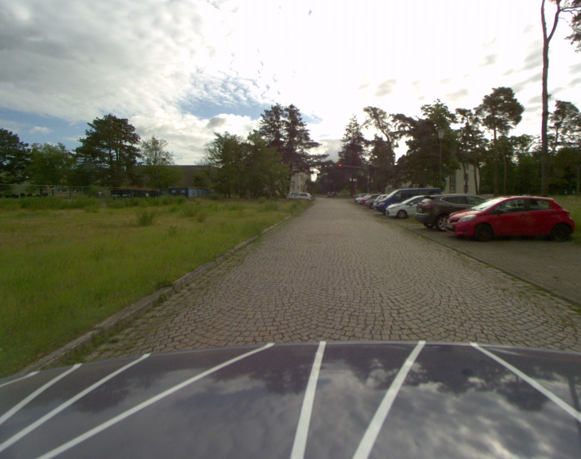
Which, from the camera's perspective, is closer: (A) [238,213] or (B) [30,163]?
(A) [238,213]

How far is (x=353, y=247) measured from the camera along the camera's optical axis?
8921mm

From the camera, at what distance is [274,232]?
41.8 feet

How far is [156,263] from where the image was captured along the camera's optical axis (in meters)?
6.57

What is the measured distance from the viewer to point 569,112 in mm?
54522

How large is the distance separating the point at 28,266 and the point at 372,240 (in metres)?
8.96

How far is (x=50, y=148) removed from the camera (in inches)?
2890

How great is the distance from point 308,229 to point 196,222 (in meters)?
6.09

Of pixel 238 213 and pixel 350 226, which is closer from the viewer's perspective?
pixel 350 226

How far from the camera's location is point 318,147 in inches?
2496

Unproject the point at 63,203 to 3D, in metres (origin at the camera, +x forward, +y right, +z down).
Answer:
(22.32, -15.53, -1.99)

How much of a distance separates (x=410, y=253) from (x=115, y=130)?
75.4 m

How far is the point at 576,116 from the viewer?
170 feet

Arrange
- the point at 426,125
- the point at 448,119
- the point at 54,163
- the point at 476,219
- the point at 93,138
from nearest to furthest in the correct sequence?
the point at 476,219, the point at 426,125, the point at 448,119, the point at 93,138, the point at 54,163

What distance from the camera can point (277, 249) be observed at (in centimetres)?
890

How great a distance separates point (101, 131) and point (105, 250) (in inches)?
2942

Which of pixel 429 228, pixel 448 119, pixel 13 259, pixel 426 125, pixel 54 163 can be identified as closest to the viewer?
pixel 13 259

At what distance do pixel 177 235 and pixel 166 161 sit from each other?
68.3 m

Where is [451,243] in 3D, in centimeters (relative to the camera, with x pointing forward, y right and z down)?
(958, 556, 49)

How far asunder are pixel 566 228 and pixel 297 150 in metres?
60.6

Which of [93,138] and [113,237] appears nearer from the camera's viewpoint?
[113,237]

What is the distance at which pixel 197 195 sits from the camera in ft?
130

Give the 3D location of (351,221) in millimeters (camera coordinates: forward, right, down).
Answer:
(16817, 3640, -501)
